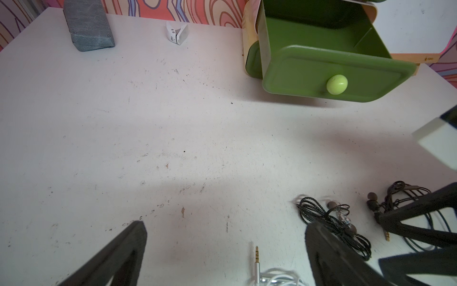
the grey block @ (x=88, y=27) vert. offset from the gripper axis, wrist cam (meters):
0.133 up
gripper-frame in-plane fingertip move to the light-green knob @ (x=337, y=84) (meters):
0.142 right / 0.054 up
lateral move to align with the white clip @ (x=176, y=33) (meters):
0.122 left
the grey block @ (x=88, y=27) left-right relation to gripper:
left
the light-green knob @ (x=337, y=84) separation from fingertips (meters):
0.218
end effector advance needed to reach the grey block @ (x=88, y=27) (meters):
0.312
